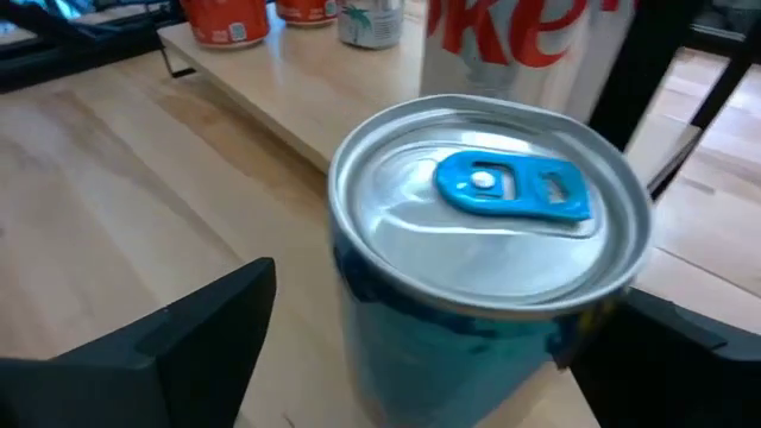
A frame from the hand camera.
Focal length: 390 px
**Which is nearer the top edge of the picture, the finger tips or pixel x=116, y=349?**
The finger tips.

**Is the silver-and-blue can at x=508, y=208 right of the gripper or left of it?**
Right.

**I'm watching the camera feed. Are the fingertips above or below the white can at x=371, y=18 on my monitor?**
Below.

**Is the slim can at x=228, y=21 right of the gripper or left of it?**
Left.

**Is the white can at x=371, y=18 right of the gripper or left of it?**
Left.

